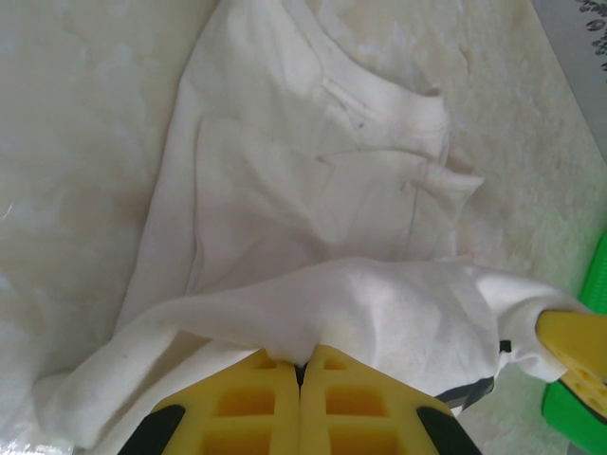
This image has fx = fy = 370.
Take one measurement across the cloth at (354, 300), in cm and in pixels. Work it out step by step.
Real size ~ 19.0 cm
Opposite edges: (150, 205), (499, 368)
Size in the image = sqrt((499 - 150)**2 + (368 - 205)**2) = 385 px
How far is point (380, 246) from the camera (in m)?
0.29
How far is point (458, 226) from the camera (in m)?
0.34
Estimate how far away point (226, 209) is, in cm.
20.7
